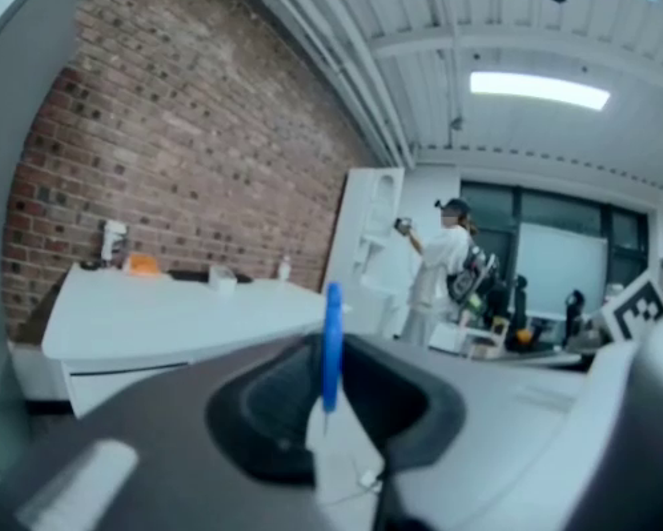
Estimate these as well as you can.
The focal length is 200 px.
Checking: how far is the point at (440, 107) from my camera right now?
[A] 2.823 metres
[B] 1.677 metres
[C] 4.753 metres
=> B
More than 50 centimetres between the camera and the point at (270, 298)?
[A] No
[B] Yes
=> B
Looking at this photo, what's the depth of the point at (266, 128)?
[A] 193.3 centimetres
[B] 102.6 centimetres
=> B
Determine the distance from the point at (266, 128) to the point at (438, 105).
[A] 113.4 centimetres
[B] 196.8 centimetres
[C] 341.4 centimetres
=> B
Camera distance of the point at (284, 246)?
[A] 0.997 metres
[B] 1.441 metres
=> B
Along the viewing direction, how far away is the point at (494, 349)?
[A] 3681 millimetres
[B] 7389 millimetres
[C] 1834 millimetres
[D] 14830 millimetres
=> C
